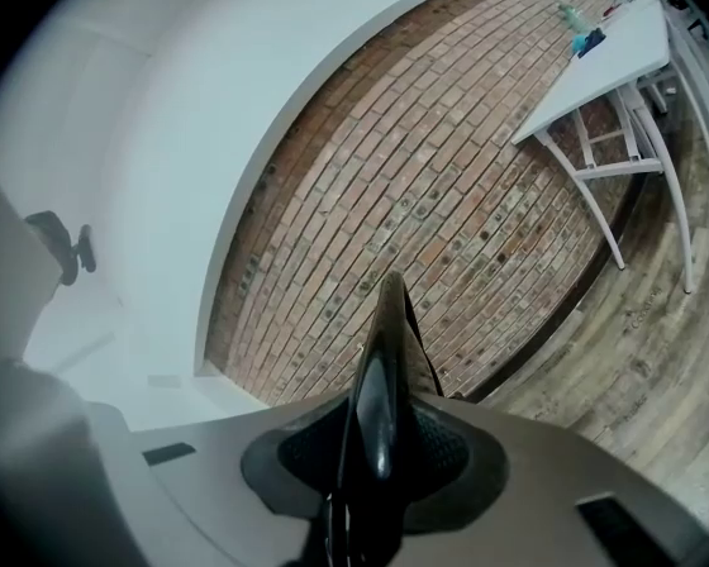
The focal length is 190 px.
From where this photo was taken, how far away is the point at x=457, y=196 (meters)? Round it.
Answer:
0.57 meters
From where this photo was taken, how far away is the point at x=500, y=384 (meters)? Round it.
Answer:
0.69 meters
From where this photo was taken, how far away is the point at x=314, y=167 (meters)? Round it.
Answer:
0.64 meters
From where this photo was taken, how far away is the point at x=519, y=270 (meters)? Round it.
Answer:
0.57 meters
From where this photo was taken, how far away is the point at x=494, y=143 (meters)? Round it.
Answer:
0.49 meters
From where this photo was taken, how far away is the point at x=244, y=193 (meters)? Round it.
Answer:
0.63 meters
